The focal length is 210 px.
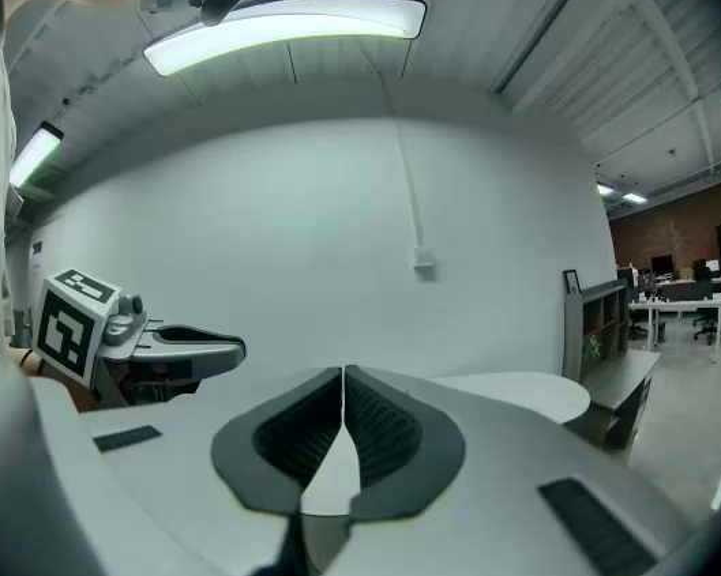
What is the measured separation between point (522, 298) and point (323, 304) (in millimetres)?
1049

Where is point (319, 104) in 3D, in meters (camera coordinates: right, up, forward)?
(-0.212, 1.039, 0.892)

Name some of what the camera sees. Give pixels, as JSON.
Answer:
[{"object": "table", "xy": [522, 394]}]

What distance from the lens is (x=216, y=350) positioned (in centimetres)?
15.9

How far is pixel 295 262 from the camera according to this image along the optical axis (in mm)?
887

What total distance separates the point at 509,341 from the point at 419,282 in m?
0.611

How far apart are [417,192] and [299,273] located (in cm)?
68.8

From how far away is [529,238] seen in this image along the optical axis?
39.20 inches

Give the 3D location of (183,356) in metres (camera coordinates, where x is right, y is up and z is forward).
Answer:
(-0.145, -0.061, 0.134)

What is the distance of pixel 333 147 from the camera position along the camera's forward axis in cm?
90.0

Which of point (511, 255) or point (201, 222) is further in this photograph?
point (511, 255)

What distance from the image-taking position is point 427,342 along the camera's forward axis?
3.085 feet

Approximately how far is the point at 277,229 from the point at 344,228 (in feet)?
1.025

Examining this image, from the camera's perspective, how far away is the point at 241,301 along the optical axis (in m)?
0.865

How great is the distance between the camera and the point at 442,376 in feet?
3.109

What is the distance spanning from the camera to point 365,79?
0.915 m
